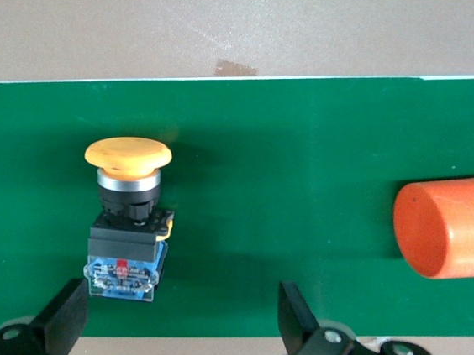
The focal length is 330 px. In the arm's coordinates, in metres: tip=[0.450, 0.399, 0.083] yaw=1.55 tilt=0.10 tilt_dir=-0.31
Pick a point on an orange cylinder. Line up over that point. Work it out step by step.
Orange cylinder: pixel (434, 211)
Spot straight below the gripper: (188, 267)
Error right in the image ≈ 0.115 m
Error up in the image ≈ 0.042 m
Image right, in the arm's axes = (cos(yaw), sin(yaw)) = (cos(1.55), sin(1.55)) = (0.021, 1.000)
Image up, in the arm's axes = (-sin(yaw), cos(yaw)) = (-1.000, 0.021)
Move = error right * image right + error up * image up = 0.115 * (0.021, 1.000) + 0.042 * (-1.000, 0.021) = (-0.040, 0.116) m
Goal = tip + move = (0.450, 0.399) + (-0.040, 0.116) = (0.410, 0.515) m
Length of the move = sqrt((-0.040)^2 + 0.116^2) = 0.123 m
Already lined up (within 0.02 m)? 0.123 >= 0.02, so no
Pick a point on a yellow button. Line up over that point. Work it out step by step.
Yellow button: pixel (127, 158)
Spot straight below the gripper: (188, 267)
Error right in the image ≈ -0.024 m
Error up in the image ≈ 0.068 m
Image right, in the arm's axes = (cos(yaw), sin(yaw)) = (cos(1.55), sin(1.55)) = (0.021, 1.000)
Image up, in the arm's axes = (-sin(yaw), cos(yaw)) = (-1.000, 0.021)
Move = error right * image right + error up * image up = -0.024 * (0.021, 1.000) + 0.068 * (-1.000, 0.021) = (-0.069, -0.023) m
Goal = tip + move = (0.450, 0.399) + (-0.069, -0.023) = (0.381, 0.376) m
Length of the move = sqrt((-0.069)^2 + (-0.023)^2) = 0.073 m
Already lined up (within 0.02 m)? 0.073 >= 0.02, so no
